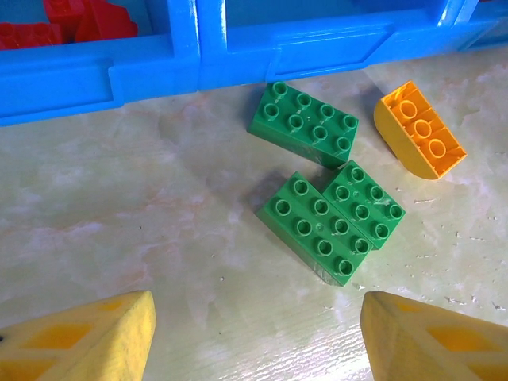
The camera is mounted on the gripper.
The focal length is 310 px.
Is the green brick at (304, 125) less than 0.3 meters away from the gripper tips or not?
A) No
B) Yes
B
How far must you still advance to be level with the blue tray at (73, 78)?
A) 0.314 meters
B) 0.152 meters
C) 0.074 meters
C
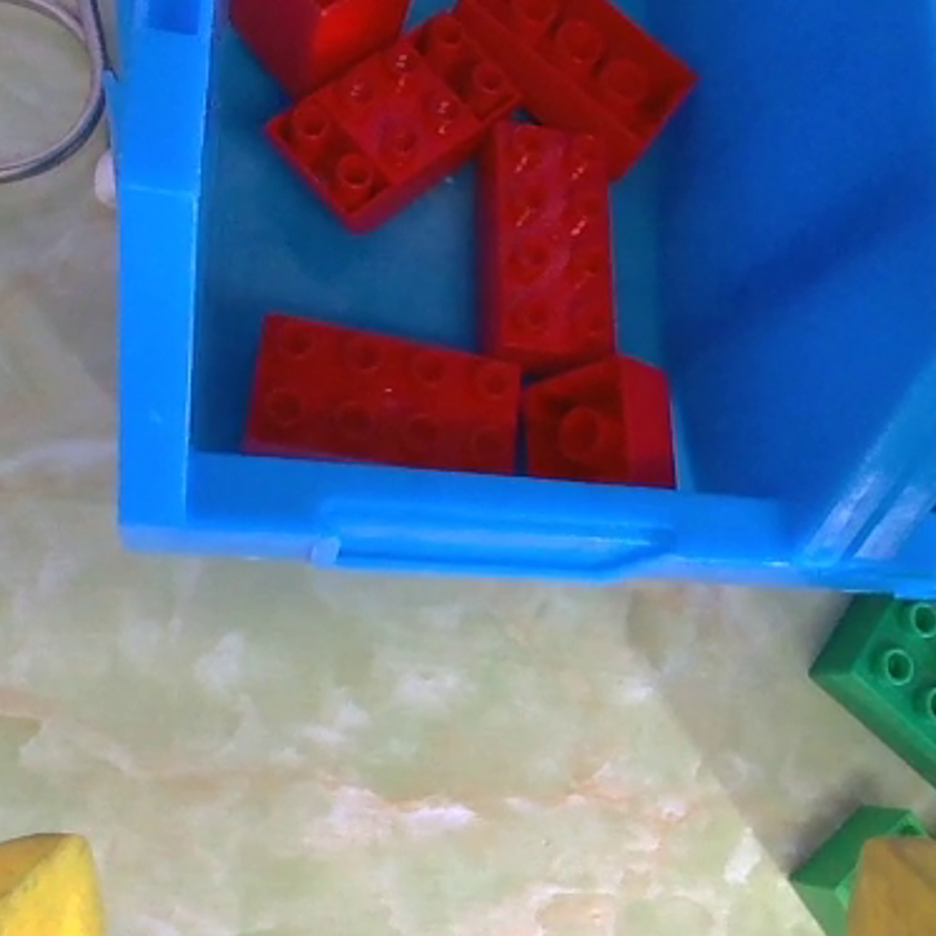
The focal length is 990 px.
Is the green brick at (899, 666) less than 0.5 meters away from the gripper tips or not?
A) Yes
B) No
A
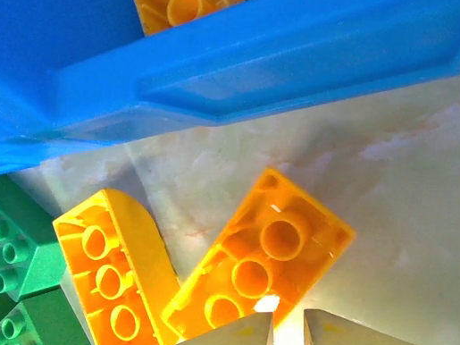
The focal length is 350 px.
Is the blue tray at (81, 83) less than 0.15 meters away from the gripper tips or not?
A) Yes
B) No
A
